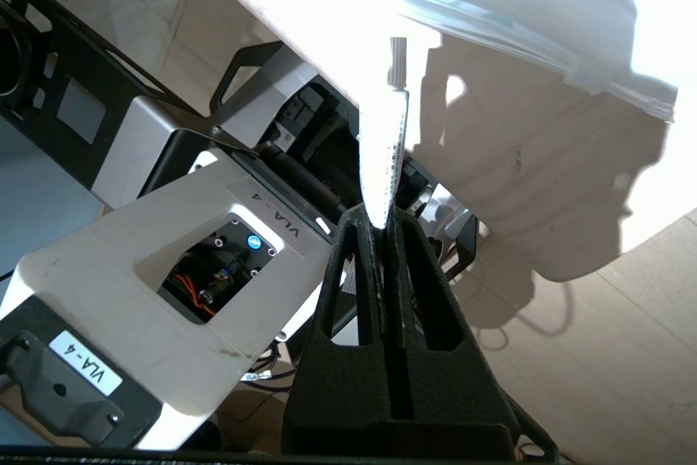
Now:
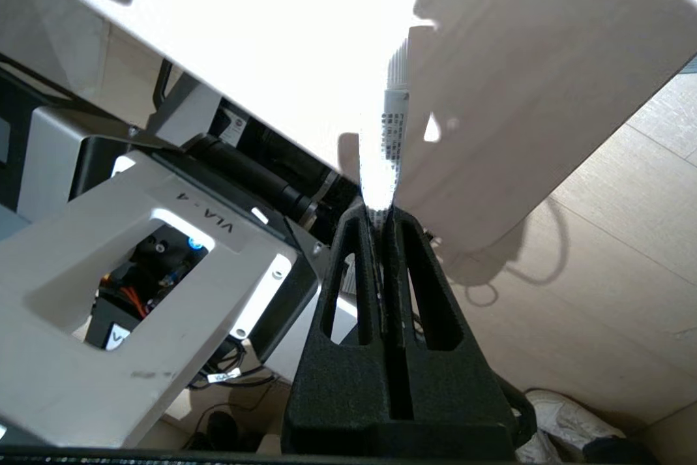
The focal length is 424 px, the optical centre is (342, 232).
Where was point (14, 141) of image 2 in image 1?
[105, 124]
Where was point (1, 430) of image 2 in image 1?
[118, 379]
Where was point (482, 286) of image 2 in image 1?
[494, 330]
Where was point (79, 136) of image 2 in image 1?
[170, 127]
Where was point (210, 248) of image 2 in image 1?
[279, 249]
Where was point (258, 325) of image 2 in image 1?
[300, 329]
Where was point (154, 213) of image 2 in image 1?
[232, 208]
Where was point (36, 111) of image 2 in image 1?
[136, 100]
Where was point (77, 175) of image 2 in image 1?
[157, 163]
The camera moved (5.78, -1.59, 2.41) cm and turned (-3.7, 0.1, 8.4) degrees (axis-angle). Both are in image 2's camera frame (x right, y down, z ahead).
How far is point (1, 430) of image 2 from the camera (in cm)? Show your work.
Same point in image 1: (118, 379)
Lens distortion: small
With the camera's turn undone = (118, 379) rotated by (3.7, -0.1, -8.4) degrees = (143, 379)
Disparity in x = 143 - 1 = 142 px
Pixels from centre = 143 - 342 = -199 px
Depth = (focal length × move right - pixels from centre × move ahead) / disparity = (424 × 5.78 - (-199) × 2.41) / 142 = (2450.72 - (-479.59)) / 142 = 2930.31 / 142 = 20.6 cm
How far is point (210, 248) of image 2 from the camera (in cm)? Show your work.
Same point in image 1: (279, 249)
Lens distortion: small
With the camera's turn undone = (279, 249) rotated by (3.7, -0.1, -8.4) degrees = (279, 231)
Disparity in x = 279 - 210 = 69 px
Pixels from centre = 279 - 342 = -63 px
Depth = (focal length × move right - pixels from centre × move ahead) / disparity = (424 × 5.78 - (-63) × 2.41) / 69 = (2450.72 - (-151.83)) / 69 = 2602.55 / 69 = 37.7 cm
